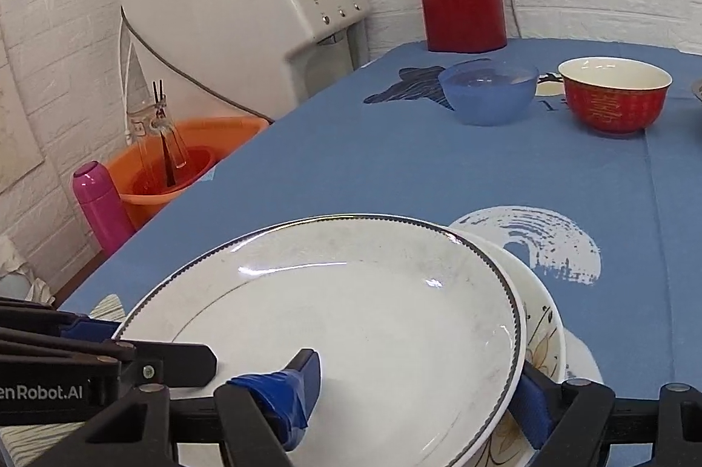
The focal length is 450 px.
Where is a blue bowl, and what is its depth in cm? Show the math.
Location: (487, 91)
Endpoints: (443, 92), (535, 92)
Apparent span = 535 - 443 = 92 px
True span ~ 8.8 cm
Depth = focal length * true span / apparent span = 450 * 8.8 / 92 = 43.0 cm
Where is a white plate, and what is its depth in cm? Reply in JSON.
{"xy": [354, 327], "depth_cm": 17.0}
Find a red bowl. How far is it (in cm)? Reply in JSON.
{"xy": [615, 97], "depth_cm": 33.7}
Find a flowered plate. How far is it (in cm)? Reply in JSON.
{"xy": [542, 333], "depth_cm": 14.5}
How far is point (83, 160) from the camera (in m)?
0.771
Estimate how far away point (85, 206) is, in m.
0.524
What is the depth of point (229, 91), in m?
0.756
